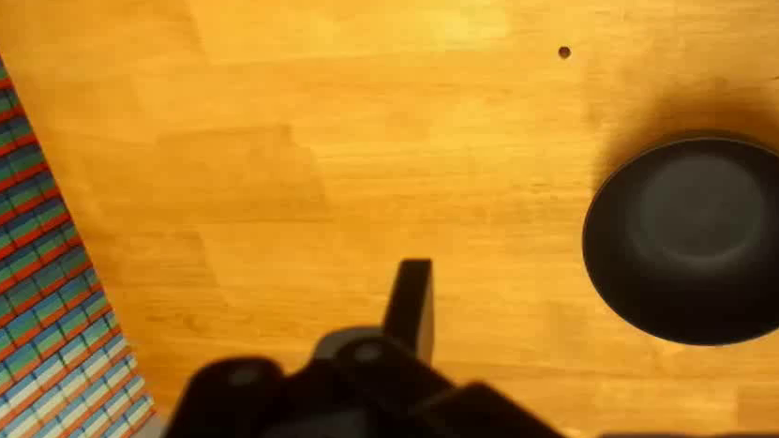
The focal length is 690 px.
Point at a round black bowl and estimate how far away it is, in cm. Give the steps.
Pixel: (709, 226)
Endpoints: (646, 332), (763, 147)
Span in the image = √((763 - 646)² + (332 - 147)²) = 219 px
Physical span ≈ 16.3 cm
Depth = focal length · physical span / span in the image = 690 · 16.3 / 219 = 51.4 cm
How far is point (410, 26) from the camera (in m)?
0.536
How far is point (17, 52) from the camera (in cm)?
64.0
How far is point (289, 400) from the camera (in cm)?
10.9
